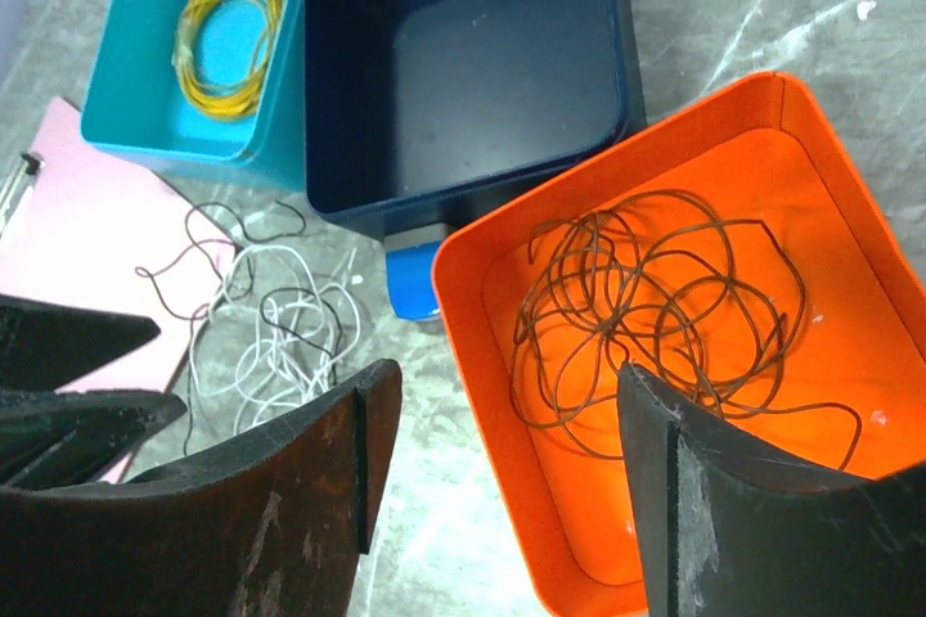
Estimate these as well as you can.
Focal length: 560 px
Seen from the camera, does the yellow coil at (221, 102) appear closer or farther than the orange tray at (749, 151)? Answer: Farther.
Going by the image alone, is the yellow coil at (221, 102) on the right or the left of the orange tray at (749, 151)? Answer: Left.
